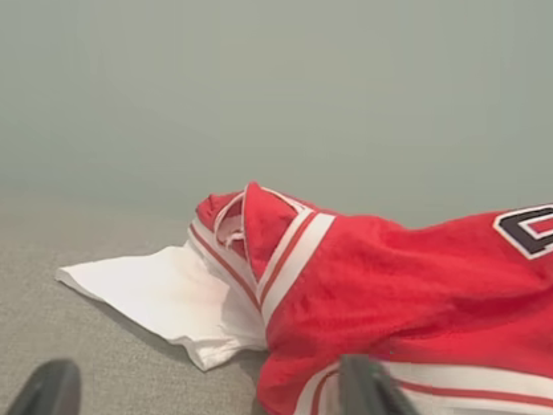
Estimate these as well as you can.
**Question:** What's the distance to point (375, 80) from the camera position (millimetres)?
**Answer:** The camera is 791 millimetres from point (375, 80).

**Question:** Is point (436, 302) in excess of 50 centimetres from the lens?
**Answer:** no

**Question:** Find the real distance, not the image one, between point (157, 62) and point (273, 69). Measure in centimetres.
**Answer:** It comes to 13.3 centimetres.

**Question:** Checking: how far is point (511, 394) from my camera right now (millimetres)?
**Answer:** 268 millimetres.

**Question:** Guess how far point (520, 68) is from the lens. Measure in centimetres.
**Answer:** 78.9 centimetres, roughly.

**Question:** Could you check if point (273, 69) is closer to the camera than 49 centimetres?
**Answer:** no

